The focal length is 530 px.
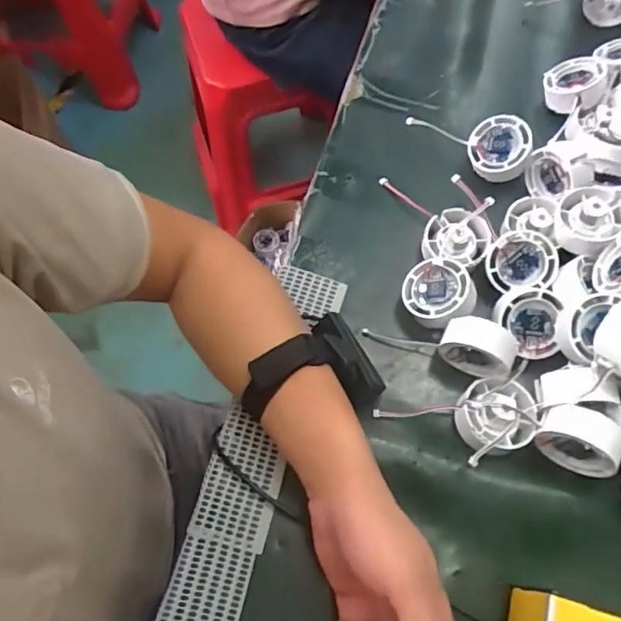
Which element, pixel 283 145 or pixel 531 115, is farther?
pixel 283 145

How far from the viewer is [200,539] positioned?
1.240 feet

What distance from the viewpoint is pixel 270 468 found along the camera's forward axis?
1.286 feet

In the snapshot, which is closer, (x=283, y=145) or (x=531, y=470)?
(x=531, y=470)

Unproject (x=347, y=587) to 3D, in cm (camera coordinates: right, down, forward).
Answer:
(2.4, 17.4, 33.4)

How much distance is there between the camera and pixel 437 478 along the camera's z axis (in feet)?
1.280

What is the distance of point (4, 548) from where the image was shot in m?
0.247

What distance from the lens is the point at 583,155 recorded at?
1.446ft

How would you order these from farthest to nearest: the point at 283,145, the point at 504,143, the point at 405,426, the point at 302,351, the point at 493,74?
the point at 283,145 > the point at 493,74 > the point at 504,143 > the point at 405,426 > the point at 302,351

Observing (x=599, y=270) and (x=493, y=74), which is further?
(x=493, y=74)

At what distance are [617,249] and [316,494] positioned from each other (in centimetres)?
29.5

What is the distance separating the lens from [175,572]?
374 mm

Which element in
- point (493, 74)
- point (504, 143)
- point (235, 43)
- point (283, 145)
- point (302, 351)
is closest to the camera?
point (302, 351)

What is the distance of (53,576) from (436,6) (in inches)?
25.30

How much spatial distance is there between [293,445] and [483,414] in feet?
0.485

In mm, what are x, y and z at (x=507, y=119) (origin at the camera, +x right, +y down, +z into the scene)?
(178, -173, 480)

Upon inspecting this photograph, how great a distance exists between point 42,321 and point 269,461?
0.193 m

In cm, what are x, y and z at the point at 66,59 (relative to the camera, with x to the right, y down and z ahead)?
(-71.4, -73.2, 155.2)

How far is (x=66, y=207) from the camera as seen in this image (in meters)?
0.300

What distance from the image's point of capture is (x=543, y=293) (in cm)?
40.6

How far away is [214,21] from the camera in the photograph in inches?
38.36

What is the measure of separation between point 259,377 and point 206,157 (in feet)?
3.208
